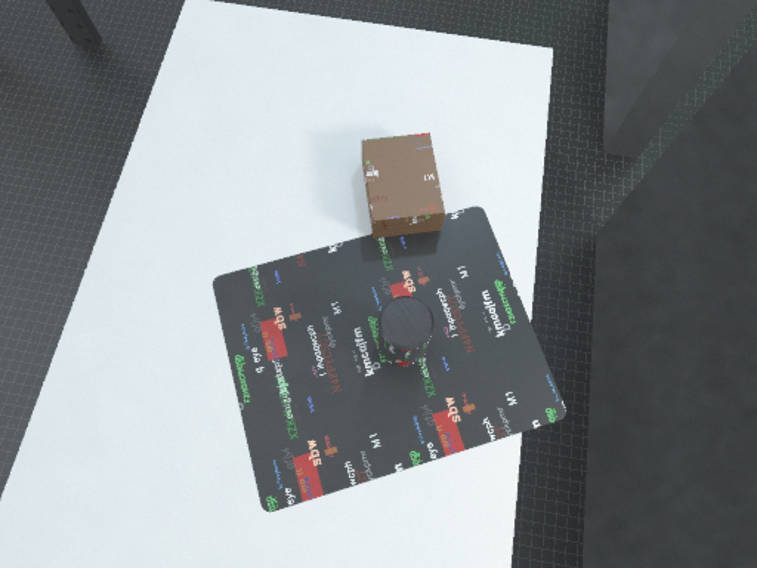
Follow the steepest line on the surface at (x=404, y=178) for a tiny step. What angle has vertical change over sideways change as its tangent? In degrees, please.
0
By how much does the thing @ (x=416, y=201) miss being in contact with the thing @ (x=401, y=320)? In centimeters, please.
13.8
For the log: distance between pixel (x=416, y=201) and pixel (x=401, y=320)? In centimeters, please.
20.8
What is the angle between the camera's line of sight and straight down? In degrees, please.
21
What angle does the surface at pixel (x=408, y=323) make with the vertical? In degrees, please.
90
